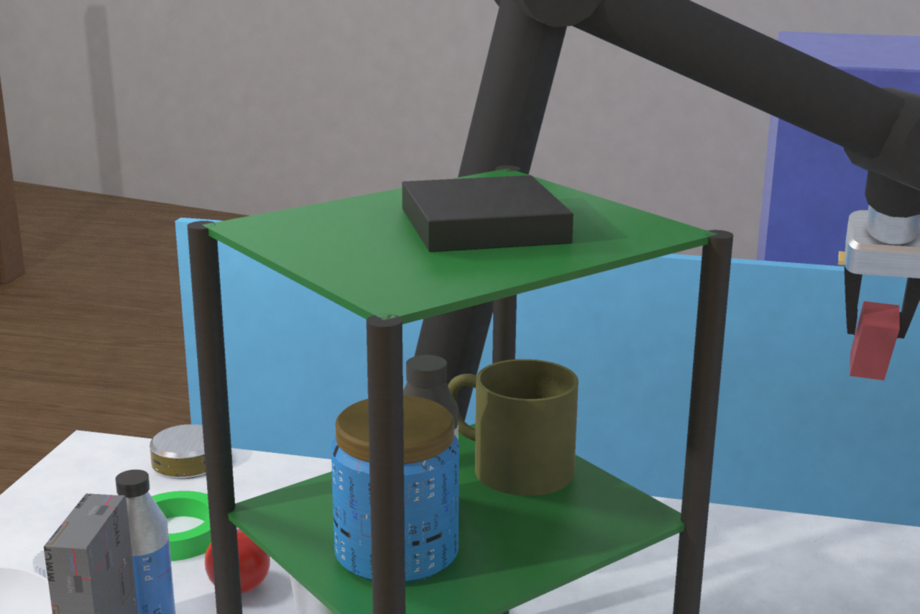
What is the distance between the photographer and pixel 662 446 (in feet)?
5.809

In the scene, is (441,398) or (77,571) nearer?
(441,398)

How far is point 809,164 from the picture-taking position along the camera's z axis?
88.08 inches

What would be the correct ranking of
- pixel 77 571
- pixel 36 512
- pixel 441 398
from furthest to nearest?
pixel 36 512 → pixel 77 571 → pixel 441 398

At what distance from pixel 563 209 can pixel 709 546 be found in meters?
0.630

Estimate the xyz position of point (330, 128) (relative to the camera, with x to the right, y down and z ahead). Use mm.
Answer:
(-503, -697, 4698)

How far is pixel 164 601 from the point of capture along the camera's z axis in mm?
1135

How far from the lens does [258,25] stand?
184.60 inches

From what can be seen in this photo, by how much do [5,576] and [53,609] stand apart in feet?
0.653

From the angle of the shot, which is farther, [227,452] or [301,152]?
[301,152]

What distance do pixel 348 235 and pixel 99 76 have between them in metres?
4.609

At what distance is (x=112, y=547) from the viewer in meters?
1.030

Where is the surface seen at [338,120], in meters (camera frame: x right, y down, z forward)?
(-0.473, -0.723, 4.673)

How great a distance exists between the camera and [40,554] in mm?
1251

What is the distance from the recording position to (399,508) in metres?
0.709

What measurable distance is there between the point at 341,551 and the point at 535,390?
239mm

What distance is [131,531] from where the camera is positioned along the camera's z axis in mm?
1098
